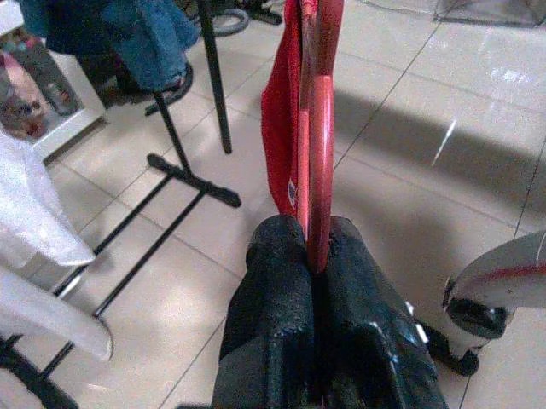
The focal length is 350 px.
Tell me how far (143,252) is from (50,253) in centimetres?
31.9

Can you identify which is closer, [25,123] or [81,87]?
[25,123]

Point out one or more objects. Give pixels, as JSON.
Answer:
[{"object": "red hanger", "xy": [316, 153]}]

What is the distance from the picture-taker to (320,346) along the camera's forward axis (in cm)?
6.3

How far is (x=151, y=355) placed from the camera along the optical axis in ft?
2.757

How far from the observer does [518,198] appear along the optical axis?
1.028 m

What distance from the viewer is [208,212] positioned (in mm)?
1056

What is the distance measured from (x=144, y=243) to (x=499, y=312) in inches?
34.47

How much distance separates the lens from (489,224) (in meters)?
0.988

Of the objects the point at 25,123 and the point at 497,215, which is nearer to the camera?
the point at 25,123

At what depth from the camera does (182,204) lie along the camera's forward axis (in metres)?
1.076

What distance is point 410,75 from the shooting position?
4.474 ft

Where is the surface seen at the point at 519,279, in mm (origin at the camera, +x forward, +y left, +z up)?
(424, -302, -88)

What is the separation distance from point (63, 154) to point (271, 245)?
1.385 meters

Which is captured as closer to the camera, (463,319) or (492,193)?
(463,319)

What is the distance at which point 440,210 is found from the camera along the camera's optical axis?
1028 millimetres

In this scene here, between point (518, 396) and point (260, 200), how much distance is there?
0.783 m

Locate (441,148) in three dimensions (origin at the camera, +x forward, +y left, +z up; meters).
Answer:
(1.159, -0.560, 0.199)
